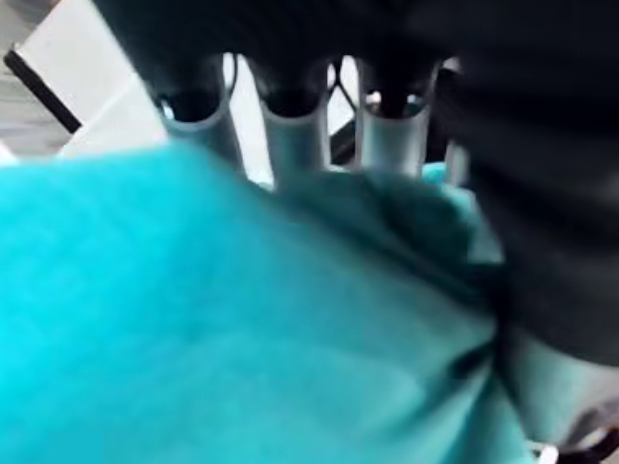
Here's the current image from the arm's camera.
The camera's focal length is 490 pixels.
estimated 3D distance, point (108, 249) to point (316, 238) (inches)	1.2
spatial distance point (254, 238) to point (323, 62) (inches)	1.2
viewer distance to point (222, 228) (inches)	3.0
point (108, 249) z distance from camera (inches)	2.9
est. distance point (222, 228) to point (515, 272) (inches)	1.7
estimated depth of point (323, 62) (inches)	3.2
point (254, 238) camera range (inches)	3.0
